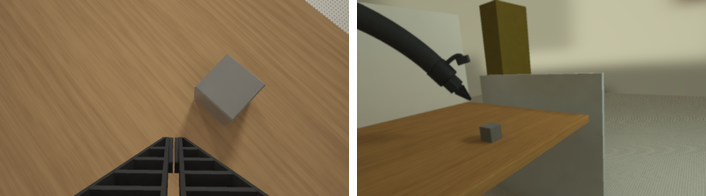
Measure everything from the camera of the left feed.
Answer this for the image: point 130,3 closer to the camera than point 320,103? no
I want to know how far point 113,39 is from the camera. 27.4 centimetres
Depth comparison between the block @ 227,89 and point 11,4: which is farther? point 11,4
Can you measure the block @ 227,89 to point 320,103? 12.1 centimetres
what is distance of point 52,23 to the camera 28.7 centimetres
